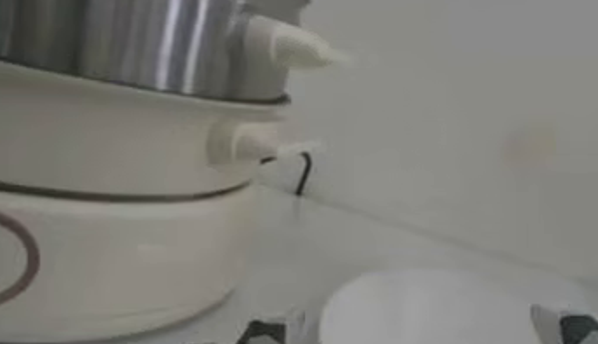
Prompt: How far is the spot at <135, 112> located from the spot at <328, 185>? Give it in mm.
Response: 433

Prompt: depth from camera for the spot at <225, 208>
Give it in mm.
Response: 370

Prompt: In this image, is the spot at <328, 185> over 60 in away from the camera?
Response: No.

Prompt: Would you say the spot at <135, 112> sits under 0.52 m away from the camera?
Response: Yes.

